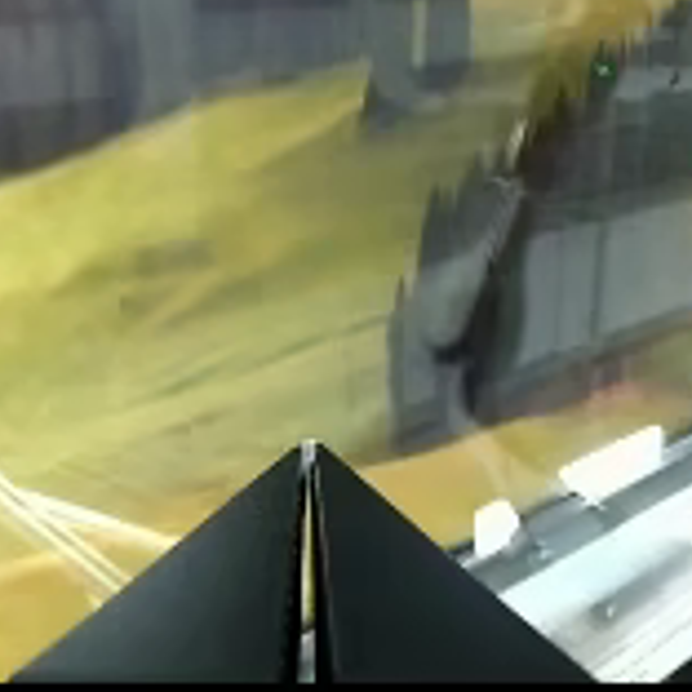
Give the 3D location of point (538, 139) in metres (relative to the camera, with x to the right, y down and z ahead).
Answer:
(0.091, -0.098, 0.508)

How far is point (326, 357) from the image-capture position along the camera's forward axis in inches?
17.93

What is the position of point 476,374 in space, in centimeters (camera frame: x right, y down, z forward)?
(6.4, 1.4, 52.3)

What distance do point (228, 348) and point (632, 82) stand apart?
26.4cm

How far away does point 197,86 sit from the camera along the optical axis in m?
0.380

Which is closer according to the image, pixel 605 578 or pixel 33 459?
pixel 33 459

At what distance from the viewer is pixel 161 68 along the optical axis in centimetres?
37.0

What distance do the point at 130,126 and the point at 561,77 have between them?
0.757 ft

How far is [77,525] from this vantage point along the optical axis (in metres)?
0.396

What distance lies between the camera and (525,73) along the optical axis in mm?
490

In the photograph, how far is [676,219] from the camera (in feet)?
1.973

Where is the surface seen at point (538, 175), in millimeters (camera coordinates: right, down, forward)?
(92, -82, 515)

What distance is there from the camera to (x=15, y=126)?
34.0 cm

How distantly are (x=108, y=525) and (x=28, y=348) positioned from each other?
82 mm

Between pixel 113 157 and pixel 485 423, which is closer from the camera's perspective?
pixel 113 157

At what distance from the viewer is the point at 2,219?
0.345 m

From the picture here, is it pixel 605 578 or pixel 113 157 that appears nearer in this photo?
pixel 113 157

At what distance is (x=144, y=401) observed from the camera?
40.0cm

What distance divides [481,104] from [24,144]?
0.217 metres

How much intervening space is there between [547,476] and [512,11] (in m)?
0.247

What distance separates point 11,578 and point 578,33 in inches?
13.82
